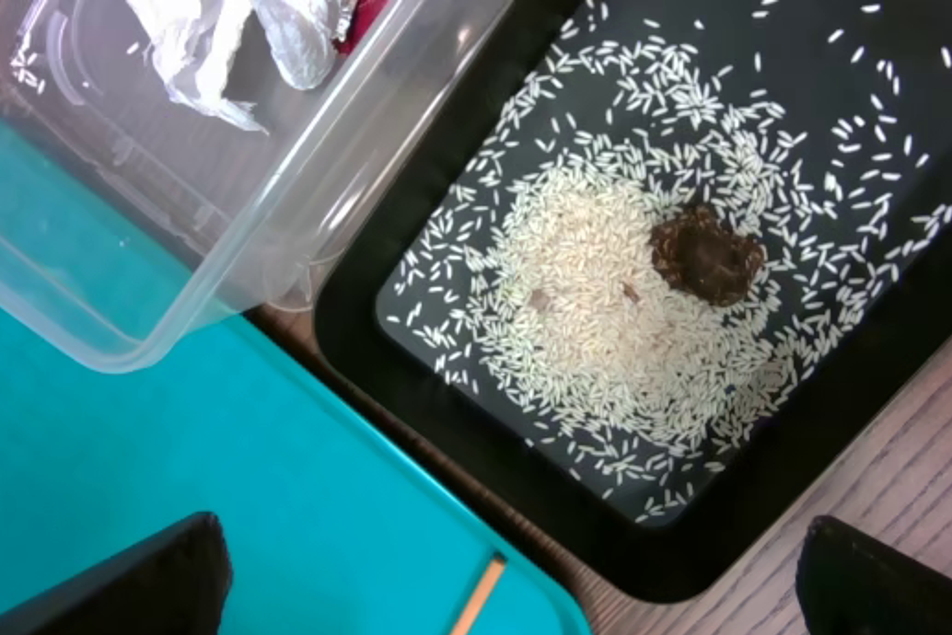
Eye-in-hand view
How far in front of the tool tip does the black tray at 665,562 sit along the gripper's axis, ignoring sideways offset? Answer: 4.8 in
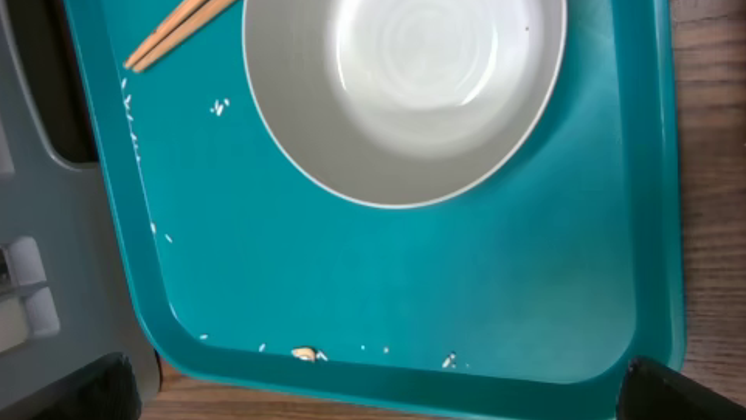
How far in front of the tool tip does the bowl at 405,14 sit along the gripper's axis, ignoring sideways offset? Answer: 6.0 in
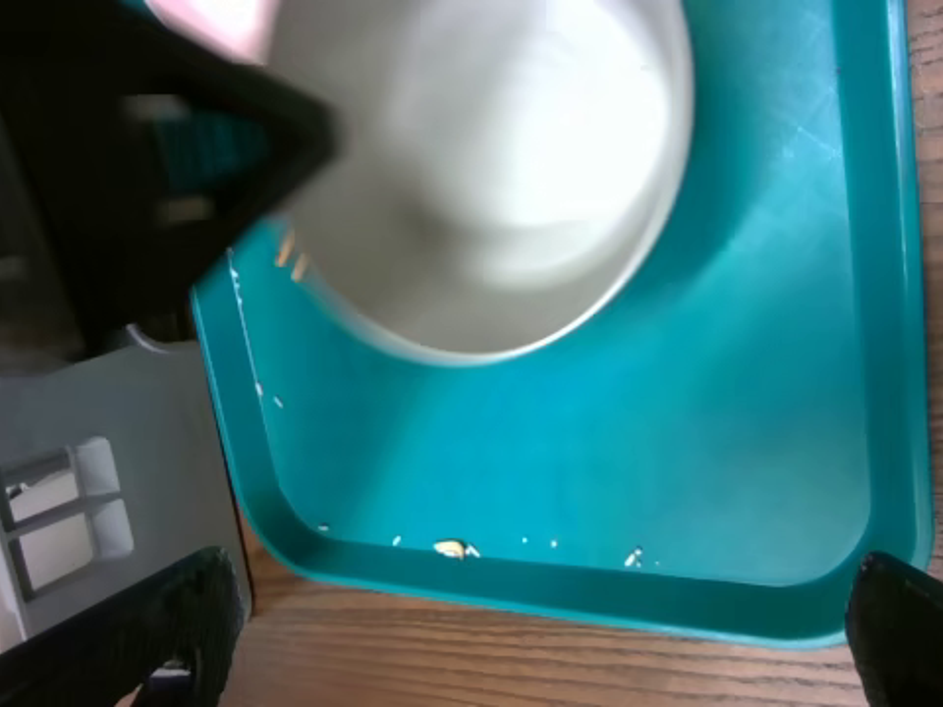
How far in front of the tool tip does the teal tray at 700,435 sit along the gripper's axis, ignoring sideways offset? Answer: 4.5 in
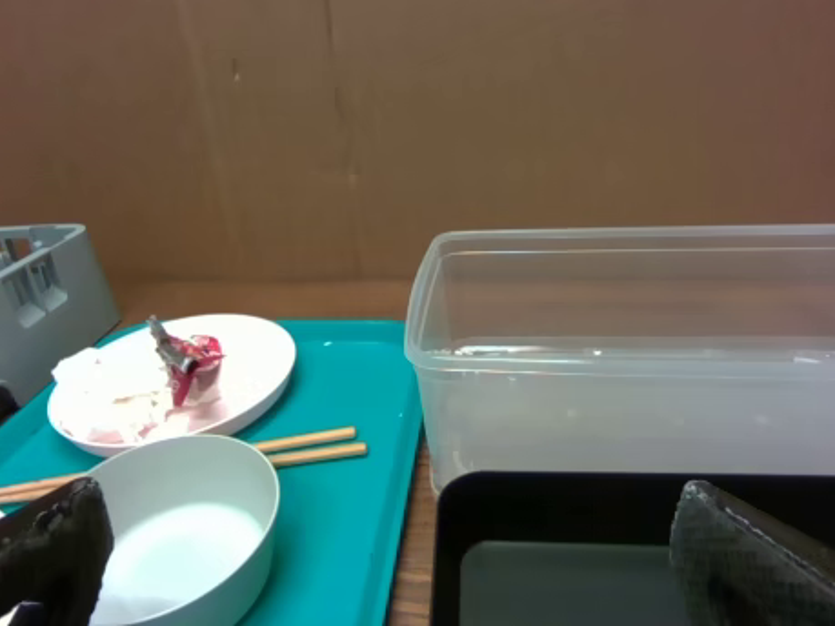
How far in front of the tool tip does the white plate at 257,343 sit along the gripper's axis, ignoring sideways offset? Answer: 14.3 in
